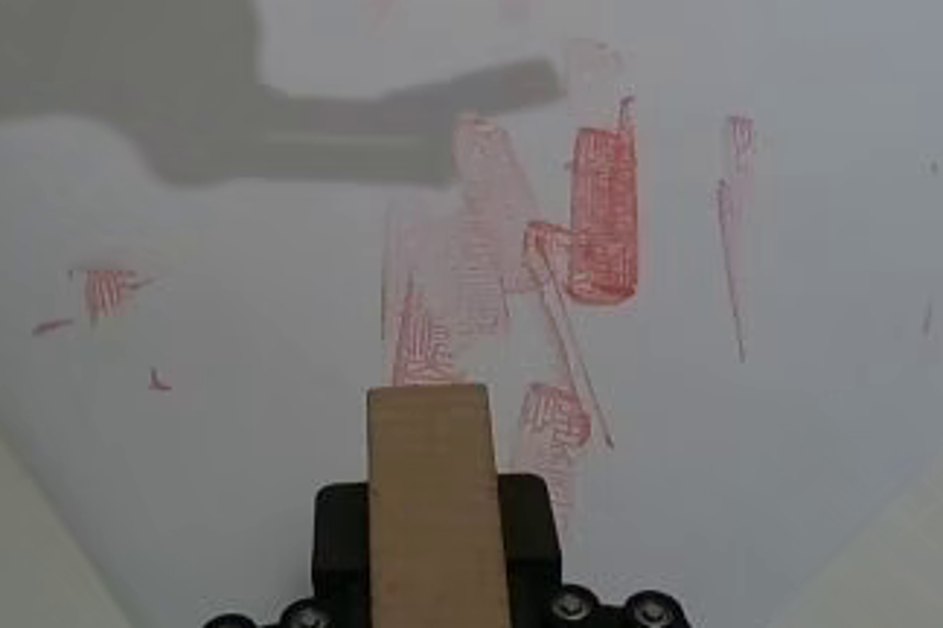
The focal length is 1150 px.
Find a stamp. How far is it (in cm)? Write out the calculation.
Pixel: (435, 527)
Opposite edges: (368, 570), (508, 564)
Apparent span = sqrt((508 - 368)^2 + (570 - 564)^2) = 140 px
True span: about 1.8 cm
Depth = focal length * true span / apparent span = 1150 * 1.8 / 140 = 14.8 cm
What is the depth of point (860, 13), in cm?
26.1
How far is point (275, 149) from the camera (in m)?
0.235
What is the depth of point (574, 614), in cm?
14.5
